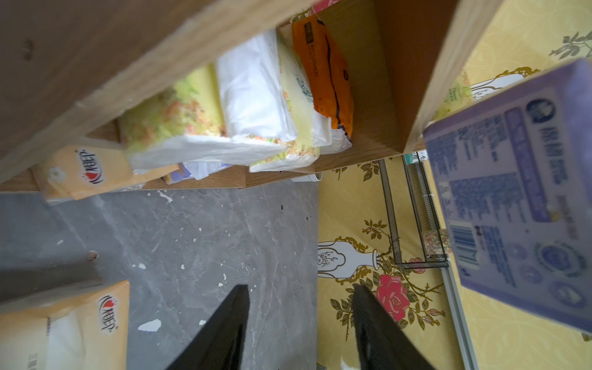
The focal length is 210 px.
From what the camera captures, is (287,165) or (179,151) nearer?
(179,151)

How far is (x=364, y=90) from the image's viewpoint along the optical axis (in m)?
0.328

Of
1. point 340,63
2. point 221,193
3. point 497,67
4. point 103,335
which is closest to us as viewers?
point 103,335

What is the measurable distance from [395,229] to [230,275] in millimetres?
592

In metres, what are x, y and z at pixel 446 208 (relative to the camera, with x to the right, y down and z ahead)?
(0.124, 0.023, 0.173)

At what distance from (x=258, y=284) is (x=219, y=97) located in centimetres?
42.9

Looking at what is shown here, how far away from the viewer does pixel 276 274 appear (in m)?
0.502

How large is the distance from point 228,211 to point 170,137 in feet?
1.091

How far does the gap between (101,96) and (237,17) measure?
0.050 meters

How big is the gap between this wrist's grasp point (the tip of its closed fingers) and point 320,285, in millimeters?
762

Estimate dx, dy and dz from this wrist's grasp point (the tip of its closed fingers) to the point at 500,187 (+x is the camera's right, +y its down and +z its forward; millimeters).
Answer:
(132, -46, 38)

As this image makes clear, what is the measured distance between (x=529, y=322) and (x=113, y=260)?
889 mm

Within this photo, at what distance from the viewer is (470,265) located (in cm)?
16.3

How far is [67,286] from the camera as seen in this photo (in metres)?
0.185

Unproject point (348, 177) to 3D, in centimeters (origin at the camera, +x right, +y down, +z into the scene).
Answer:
(23.0, -0.9, 93.1)

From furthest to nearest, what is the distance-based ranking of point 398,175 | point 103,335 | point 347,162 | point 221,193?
1. point 398,175
2. point 221,193
3. point 347,162
4. point 103,335

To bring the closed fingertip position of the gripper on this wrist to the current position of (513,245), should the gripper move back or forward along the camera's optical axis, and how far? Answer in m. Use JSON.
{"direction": "forward", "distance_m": 0.038}

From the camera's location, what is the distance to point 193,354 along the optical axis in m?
0.061

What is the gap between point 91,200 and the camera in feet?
0.718

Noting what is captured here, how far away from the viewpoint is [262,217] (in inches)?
19.41

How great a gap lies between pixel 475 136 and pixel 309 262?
620 millimetres

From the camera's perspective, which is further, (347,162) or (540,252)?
(347,162)

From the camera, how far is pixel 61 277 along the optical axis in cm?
19.1

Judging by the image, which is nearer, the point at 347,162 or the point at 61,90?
the point at 61,90

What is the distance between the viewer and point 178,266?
29.1cm

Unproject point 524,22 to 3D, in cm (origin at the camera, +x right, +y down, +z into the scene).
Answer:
(57.2, -37.1, 51.9)

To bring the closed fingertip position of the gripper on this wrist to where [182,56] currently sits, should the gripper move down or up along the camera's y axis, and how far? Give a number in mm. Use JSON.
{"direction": "up", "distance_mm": 79}
